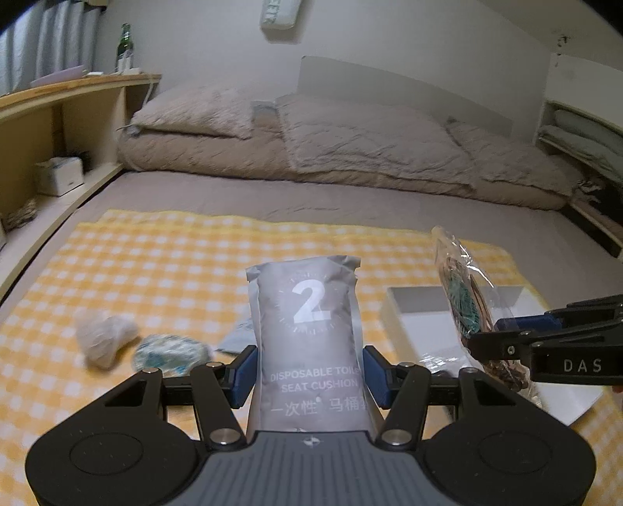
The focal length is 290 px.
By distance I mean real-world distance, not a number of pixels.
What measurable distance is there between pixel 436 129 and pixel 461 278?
3.513ft

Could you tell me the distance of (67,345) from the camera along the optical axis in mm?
262

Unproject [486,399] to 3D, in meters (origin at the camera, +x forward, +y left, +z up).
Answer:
(0.077, -0.057, -0.038)

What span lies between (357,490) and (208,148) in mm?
888

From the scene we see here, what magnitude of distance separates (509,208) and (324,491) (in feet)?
4.200

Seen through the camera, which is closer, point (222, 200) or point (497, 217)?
point (222, 200)

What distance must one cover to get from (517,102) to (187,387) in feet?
6.058

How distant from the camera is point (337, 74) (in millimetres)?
966

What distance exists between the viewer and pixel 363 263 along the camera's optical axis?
53.0cm

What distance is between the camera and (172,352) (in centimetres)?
26.7

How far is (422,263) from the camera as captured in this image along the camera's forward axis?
1.813ft

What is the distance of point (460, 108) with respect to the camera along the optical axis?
109.0 centimetres

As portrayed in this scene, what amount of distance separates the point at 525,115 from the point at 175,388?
1.909m

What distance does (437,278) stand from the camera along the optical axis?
51.9cm

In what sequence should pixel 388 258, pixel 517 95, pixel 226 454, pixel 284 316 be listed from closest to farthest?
pixel 226 454
pixel 284 316
pixel 388 258
pixel 517 95

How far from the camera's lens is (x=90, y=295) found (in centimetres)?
33.8

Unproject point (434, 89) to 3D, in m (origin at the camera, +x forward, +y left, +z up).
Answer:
(1.030, -0.569, 0.902)

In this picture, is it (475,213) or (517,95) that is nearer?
(475,213)

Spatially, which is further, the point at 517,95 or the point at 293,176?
the point at 517,95

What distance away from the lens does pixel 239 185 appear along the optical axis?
756 mm

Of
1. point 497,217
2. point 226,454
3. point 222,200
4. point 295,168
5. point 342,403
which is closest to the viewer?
point 226,454

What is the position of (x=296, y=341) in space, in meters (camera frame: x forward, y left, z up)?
(0.144, 0.007, -0.029)

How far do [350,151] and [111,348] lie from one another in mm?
823
